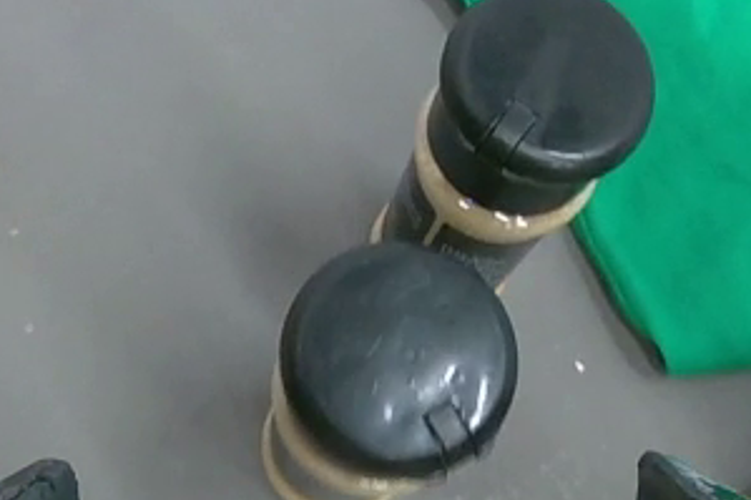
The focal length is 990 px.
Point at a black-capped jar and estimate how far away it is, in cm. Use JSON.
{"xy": [398, 353], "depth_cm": 16.3}
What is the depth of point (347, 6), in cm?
30.0
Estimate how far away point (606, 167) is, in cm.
18.2
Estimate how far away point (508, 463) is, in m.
0.270
